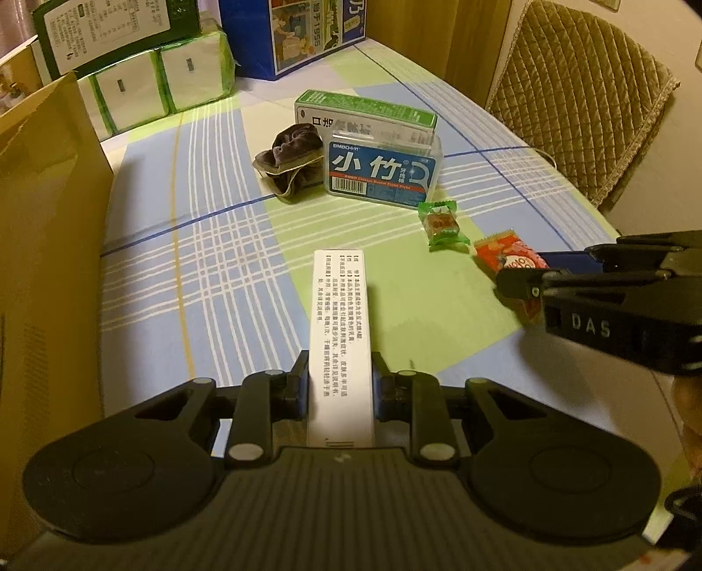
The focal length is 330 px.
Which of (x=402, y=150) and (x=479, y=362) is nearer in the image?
(x=479, y=362)

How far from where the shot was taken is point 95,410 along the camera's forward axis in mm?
141

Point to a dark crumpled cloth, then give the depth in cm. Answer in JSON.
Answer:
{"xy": [290, 154], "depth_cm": 22.2}

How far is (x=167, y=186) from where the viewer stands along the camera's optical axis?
264mm

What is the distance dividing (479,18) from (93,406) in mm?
1017

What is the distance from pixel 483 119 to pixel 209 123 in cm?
33.3

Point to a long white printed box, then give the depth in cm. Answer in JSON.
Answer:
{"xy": [340, 334], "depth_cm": 13.7}

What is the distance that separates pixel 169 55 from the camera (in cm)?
27.9

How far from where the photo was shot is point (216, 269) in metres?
0.214

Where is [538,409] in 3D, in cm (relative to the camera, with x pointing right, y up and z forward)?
(5.1, -3.4, 6.9)

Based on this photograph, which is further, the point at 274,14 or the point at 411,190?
the point at 274,14

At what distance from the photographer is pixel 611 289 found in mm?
98

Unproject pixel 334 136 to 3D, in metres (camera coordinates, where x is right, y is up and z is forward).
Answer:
(-0.006, 0.099, 0.214)

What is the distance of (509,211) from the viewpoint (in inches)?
10.08

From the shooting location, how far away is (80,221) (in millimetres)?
186

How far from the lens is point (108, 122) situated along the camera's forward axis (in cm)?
30.6

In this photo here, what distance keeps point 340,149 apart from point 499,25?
2.806ft

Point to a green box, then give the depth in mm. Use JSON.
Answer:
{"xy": [364, 110], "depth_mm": 232}

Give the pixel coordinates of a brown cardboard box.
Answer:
(48,246)

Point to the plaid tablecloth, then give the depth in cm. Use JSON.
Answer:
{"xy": [198, 272], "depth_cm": 21.2}

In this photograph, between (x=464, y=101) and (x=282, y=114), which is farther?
(x=464, y=101)

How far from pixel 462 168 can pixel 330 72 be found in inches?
10.41

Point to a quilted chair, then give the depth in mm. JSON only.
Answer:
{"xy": [579, 92], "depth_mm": 498}
